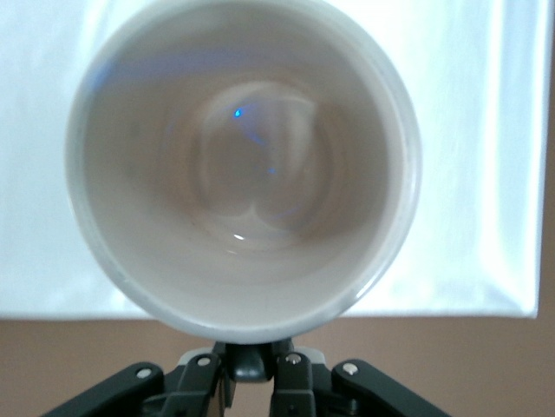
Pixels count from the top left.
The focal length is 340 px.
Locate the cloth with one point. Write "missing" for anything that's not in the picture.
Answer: 486,129
